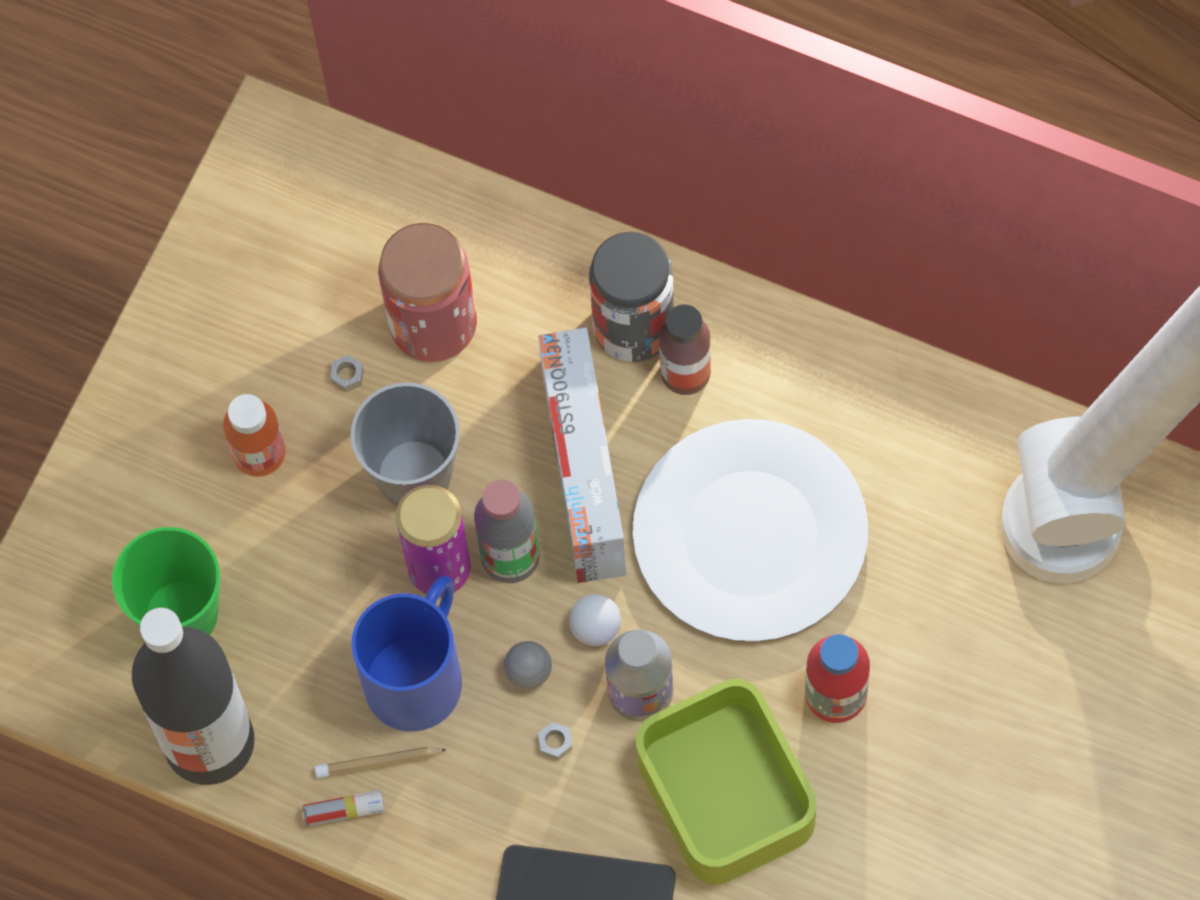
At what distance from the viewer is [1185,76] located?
4498 mm

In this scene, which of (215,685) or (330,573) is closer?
(215,685)

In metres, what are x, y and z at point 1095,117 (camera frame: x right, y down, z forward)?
(0.552, -0.370, 4.491)

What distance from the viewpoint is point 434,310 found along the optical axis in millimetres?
3328

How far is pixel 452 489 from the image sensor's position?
11.142 feet

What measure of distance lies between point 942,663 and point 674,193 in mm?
597

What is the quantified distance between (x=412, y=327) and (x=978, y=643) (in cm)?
53.9

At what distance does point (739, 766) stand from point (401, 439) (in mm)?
402

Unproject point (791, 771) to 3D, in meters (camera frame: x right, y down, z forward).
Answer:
(0.155, 0.260, 3.259)

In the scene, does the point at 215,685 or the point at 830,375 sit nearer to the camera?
the point at 215,685

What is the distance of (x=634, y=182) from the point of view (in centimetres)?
372.1

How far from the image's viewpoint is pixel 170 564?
3.342 m

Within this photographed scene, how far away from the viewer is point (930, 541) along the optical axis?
336.6 cm

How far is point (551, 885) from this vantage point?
10.708ft

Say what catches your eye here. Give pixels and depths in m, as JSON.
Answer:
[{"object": "pencil", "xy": [376, 761], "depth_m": 3.304}, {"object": "bin", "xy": [726, 781], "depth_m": 3.295}]

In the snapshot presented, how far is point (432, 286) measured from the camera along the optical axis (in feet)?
10.875

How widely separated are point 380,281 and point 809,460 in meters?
0.390
